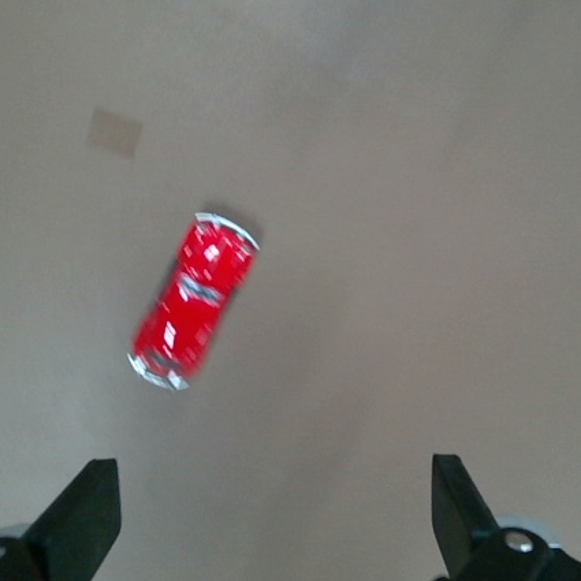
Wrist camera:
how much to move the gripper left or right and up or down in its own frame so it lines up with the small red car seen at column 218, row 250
It's 48mm to the left and 57mm up in the gripper's frame.

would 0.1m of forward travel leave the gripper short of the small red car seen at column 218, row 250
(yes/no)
yes

